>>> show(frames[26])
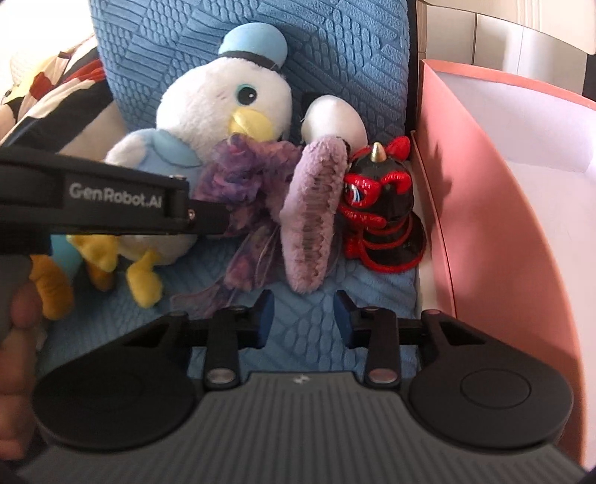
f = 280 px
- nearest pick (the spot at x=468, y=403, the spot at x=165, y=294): the spot at x=468, y=403
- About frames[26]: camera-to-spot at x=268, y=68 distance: 20.0 centimeters
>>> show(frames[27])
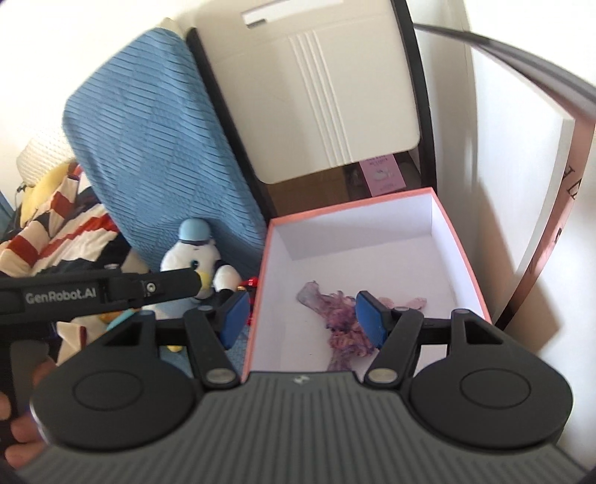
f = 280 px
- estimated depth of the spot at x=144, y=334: 7.2 centimeters
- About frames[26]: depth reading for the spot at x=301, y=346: 16.6 centimeters
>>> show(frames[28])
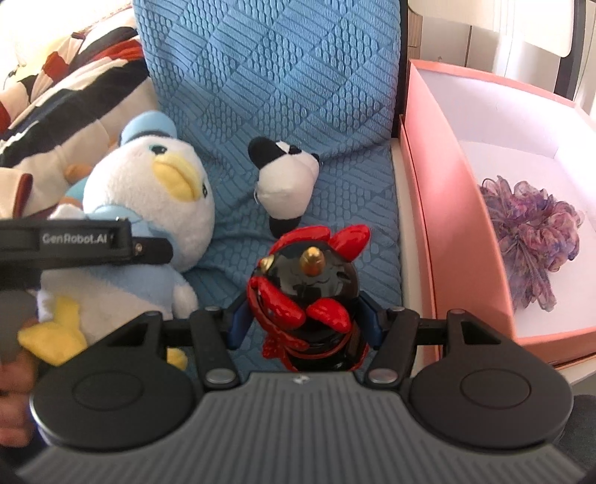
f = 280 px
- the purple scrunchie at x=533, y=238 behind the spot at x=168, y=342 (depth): 9.8 centimeters
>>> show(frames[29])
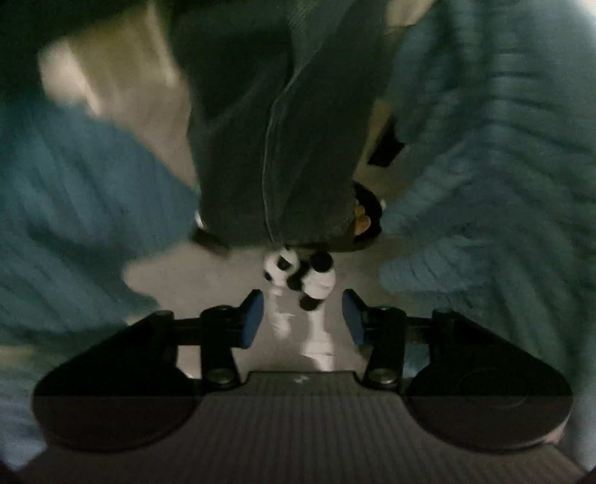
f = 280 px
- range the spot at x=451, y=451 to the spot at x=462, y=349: 3.3 centimeters
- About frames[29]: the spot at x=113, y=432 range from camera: 3.4 centimeters
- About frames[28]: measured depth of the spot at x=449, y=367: 5.7 centimeters
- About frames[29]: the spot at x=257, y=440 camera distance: 4.0 centimeters
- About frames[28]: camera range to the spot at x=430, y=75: 27.6 centimeters
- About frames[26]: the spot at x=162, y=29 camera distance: 17.5 centimeters
